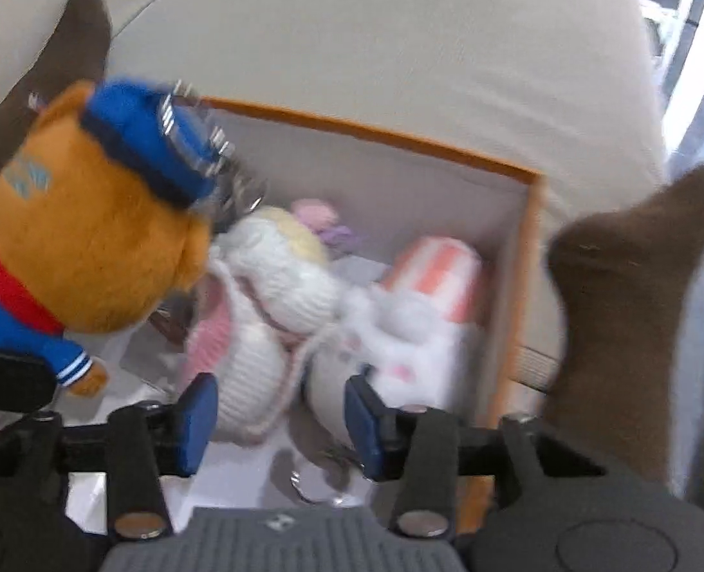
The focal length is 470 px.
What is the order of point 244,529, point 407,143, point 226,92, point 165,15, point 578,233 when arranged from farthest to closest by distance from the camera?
point 165,15
point 226,92
point 578,233
point 407,143
point 244,529

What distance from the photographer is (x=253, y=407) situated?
216 mm

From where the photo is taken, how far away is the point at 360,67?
0.40 m

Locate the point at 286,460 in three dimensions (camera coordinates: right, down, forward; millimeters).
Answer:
(-35, 97, 251)

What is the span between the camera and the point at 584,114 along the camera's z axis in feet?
1.23

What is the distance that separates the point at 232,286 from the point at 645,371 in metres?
0.24

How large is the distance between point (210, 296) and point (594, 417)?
0.675 ft

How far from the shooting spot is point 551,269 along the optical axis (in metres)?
0.30

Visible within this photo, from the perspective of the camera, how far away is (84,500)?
0.21 meters

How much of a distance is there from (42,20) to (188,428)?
56.0 centimetres

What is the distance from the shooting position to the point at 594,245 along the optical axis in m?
0.28

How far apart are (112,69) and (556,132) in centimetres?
46.0

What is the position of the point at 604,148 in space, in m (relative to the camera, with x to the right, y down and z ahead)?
(0.222, -0.114, 0.359)

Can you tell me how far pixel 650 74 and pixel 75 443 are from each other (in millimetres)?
600

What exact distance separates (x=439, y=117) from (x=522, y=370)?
0.21 metres

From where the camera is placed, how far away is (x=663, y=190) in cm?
29.9

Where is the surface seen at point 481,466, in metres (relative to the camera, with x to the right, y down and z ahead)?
(0.026, 0.035, 0.086)

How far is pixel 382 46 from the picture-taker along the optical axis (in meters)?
0.42

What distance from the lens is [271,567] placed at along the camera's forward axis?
49 mm

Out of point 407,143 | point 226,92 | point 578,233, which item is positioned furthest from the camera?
point 226,92

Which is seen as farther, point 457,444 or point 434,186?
point 434,186

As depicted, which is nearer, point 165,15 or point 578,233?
point 578,233

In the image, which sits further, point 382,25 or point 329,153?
point 382,25
